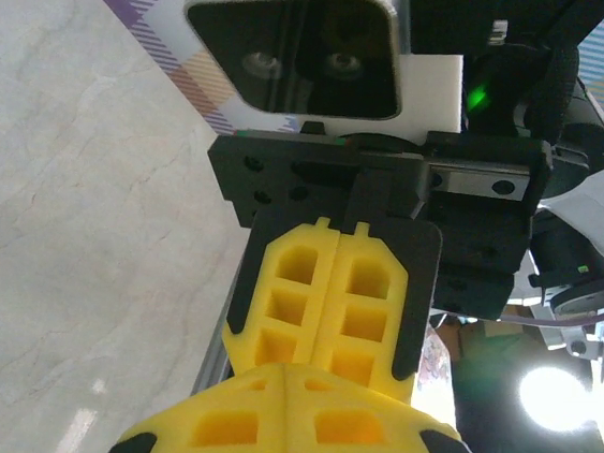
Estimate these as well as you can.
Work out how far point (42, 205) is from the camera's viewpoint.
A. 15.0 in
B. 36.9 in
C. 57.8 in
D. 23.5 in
A
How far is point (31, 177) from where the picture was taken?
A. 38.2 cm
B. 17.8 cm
A
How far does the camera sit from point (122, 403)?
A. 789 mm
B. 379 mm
B
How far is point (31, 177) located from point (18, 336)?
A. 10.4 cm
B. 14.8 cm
B
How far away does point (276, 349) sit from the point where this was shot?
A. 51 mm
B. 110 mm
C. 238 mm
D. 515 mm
B
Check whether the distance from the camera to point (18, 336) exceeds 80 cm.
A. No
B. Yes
A
